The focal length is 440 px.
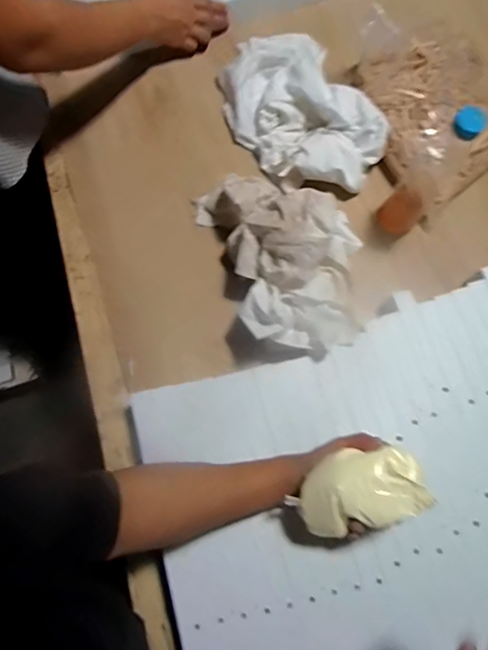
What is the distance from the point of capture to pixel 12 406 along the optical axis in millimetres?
1343

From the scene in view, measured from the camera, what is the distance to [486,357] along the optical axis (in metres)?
0.560

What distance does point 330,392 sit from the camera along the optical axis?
56.1 centimetres

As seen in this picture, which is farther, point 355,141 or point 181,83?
point 181,83

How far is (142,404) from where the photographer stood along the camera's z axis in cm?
54.9

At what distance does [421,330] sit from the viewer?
569 mm

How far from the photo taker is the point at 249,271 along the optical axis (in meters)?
0.570

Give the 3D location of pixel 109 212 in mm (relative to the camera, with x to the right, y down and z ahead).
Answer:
(-204, -169, 664)

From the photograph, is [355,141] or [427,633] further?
[355,141]

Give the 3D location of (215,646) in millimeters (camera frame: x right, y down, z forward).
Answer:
(-30, 344, 470)

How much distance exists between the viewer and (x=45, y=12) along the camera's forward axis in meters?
0.475

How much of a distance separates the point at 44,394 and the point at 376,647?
1.158 m

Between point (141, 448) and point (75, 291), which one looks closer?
point (141, 448)

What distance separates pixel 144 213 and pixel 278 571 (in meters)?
0.516

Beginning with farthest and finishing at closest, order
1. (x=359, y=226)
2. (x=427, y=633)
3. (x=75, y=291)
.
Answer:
(x=359, y=226)
(x=75, y=291)
(x=427, y=633)

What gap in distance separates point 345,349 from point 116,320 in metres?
0.314

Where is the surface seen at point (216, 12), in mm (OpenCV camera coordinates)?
(-45, -509, 715)

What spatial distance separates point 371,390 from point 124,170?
0.490 m

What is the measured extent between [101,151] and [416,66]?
1.651ft

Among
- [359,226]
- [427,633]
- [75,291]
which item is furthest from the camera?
[359,226]

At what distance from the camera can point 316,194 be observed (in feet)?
1.871

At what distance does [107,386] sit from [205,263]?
220mm

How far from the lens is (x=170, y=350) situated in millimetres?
600
